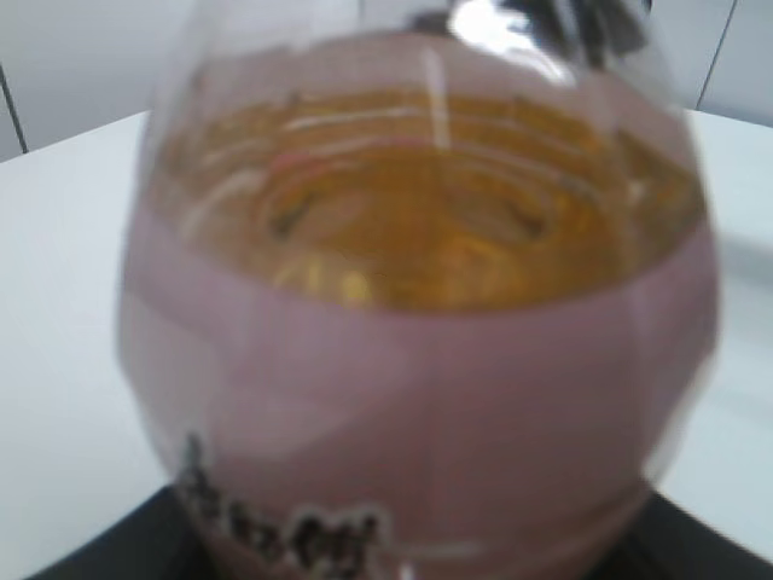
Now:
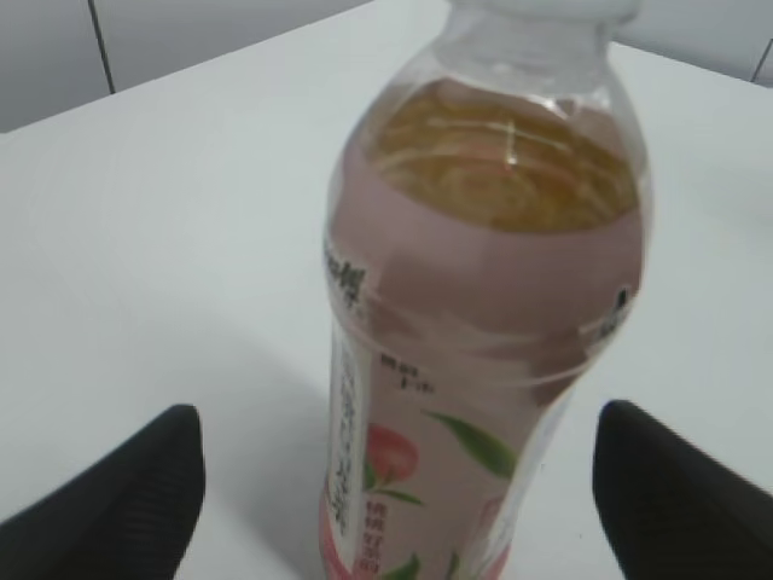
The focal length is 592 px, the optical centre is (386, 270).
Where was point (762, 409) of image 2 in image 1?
[769, 459]
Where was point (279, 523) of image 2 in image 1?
out of view
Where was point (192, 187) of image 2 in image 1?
[99, 253]
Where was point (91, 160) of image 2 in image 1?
out of view
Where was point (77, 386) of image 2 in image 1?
out of view
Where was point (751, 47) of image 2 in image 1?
[690, 80]
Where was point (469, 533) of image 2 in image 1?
out of view
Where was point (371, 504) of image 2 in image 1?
out of view
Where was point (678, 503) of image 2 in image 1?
on the gripper
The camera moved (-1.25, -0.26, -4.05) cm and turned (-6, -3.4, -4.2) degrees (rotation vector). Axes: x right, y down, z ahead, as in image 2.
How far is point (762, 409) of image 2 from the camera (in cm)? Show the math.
Same point in image 1: (769, 459)
Lens distortion: small
Corrected for the turn = (769, 459) rotated by (6, 3.4, 4.2) degrees = (795, 428)
Disparity in x = 795 - 762 = 33 px
Pixels from centre = 795 - 386 = 409 px
Depth = (focal length * move right - pixels from centre * move ahead) / disparity = (592 * (-1.25) - 409 * (-4.05)) / 33 = (-740 - (-1656.45)) / 33 = 916.45 / 33 = 27.8 cm
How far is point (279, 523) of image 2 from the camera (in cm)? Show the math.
Same point in image 1: out of view, so can't triangulate
Estimated depth: about 21.5 cm
